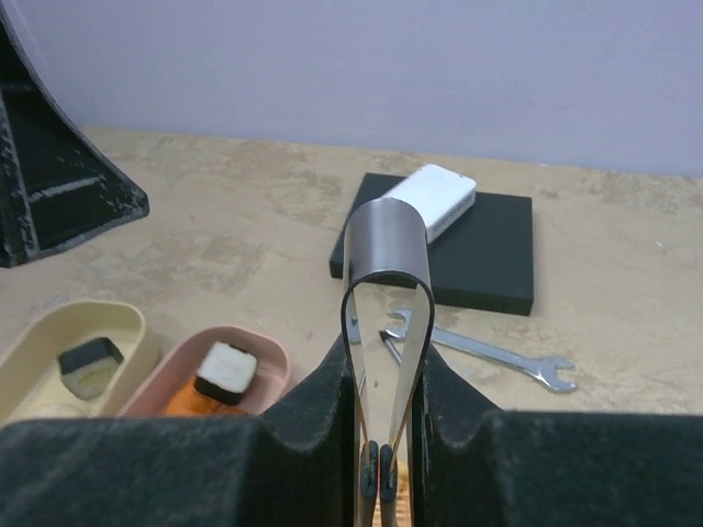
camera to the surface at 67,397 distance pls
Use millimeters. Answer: That's 414 mm.
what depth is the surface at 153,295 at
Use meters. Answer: 0.494 m or so.
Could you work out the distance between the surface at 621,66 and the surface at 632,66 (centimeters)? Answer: Just about 1.2 cm.
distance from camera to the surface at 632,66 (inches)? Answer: It's about 20.4 in away.
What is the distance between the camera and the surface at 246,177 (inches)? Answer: Close to 25.2 in.
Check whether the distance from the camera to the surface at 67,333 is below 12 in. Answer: no
